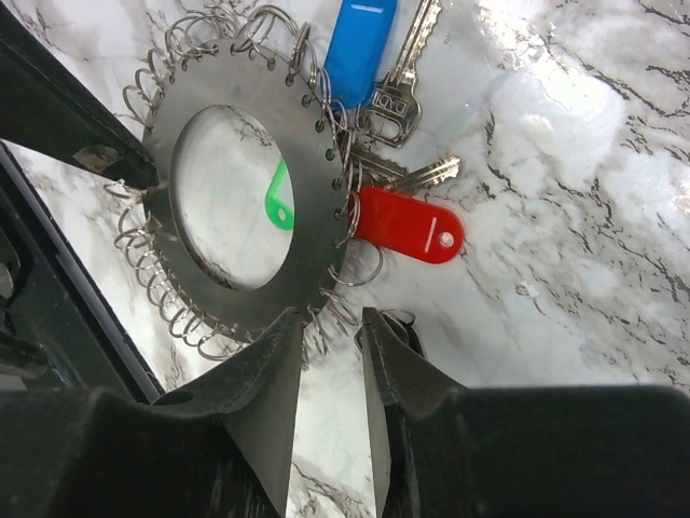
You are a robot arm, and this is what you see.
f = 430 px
Input: Taking the top-left corner as the origin, which would have the minimum y pixel coordinate, the green tag at pixel [278, 213] or the silver disc?
Output: the silver disc
Input: If the key at pixel [427, 177] and the green tag at pixel [278, 213] were swept leftward together in the camera's view, which of the key at pixel [427, 177] or the green tag at pixel [278, 213] would be at the back, liable to be bumped from behind?
Output: the key
Input: To move the silver disc to the centre of the picture, should it be slid right or left?
Output: right
Input: If you average the pixel positions of the green tag at pixel [278, 213] and the key at pixel [427, 177], is the result to the right or left of the green tag at pixel [278, 213]?
Output: right
Input: Nudge the red tag at pixel [423, 231] a little leftward in the picture: are the silver disc and the red tag at pixel [423, 231] then further apart or closer together?
Output: closer together
